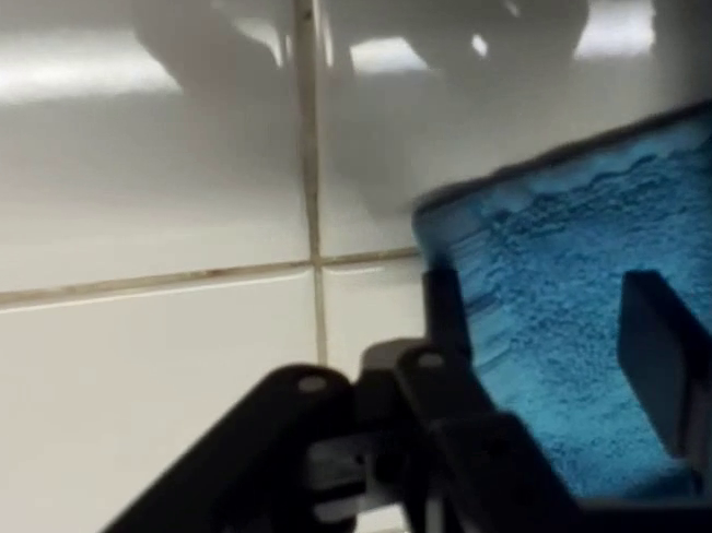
Operator: Tell me the distance between the camera and point <113, 529>. [m]
Robot: 0.095
Operator: Which one's further back, point <280, 152> or point <603, 465>?
Robot: point <603, 465>
Operator: Check the photo: how much farther is point <179, 382> than point <670, 142>, in m?
Robot: 0.032
Operator: What's the camera depth reading for point <376, 523>, in m?
Robot: 0.243
Operator: Find the distance between point <113, 529> and point <280, 152>. [m]
Robot: 0.079
Operator: Estimate the true distance between point <608, 115> and point <603, 465>. [m]
Robot: 0.106
Operator: Please report the distance between the lens and point <608, 115>. [m]
Robot: 0.158
Operator: how far point <376, 523> from point <179, 382>
[m]
Robot: 0.086
